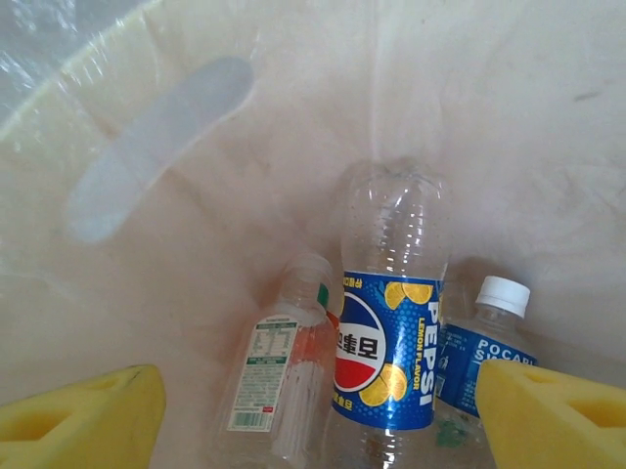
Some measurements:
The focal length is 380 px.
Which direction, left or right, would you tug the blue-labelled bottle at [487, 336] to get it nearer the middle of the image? left
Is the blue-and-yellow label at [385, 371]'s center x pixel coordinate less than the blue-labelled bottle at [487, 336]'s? yes
